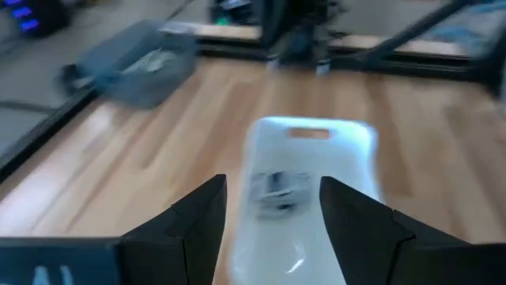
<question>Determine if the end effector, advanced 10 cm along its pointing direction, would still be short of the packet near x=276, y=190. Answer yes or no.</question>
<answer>Yes</answer>
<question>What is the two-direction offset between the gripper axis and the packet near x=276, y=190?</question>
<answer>Right by 1.6 cm; down by 10.8 cm</answer>
